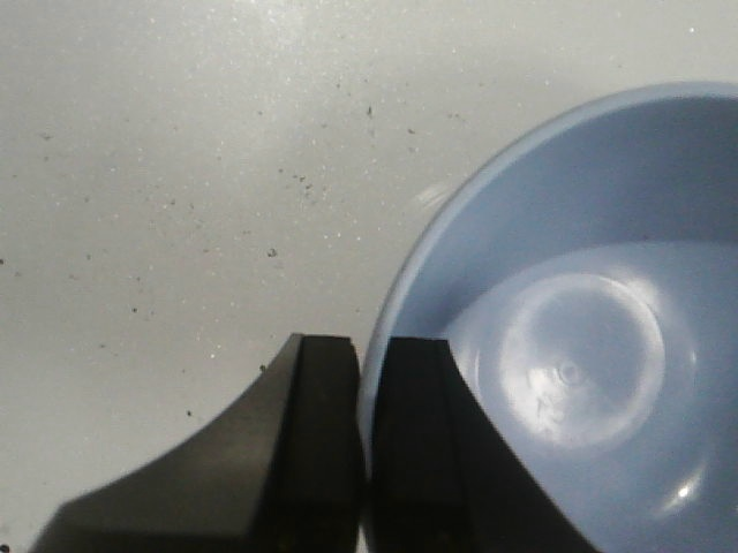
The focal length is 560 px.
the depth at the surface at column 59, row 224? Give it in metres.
~0.162 m
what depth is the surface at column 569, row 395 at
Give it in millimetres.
~161 mm
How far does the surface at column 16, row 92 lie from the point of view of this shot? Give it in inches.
~6.3 in
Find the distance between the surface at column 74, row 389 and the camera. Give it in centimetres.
~16.3 cm
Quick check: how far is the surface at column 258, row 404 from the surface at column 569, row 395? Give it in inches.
~4.1 in
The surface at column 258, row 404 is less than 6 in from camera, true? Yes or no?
yes
